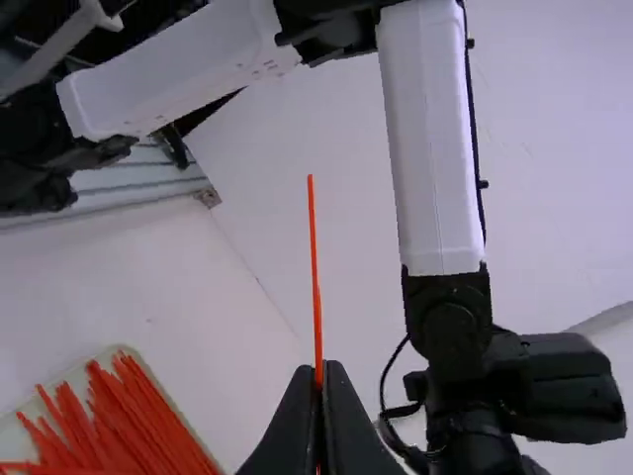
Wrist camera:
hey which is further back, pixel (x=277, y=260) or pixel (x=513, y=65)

Pixel (x=277, y=260).

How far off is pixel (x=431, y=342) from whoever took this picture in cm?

26.1 centimeters.

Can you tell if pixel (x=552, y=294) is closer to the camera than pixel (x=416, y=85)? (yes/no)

No.

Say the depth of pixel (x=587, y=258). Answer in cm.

74.2 centimeters.

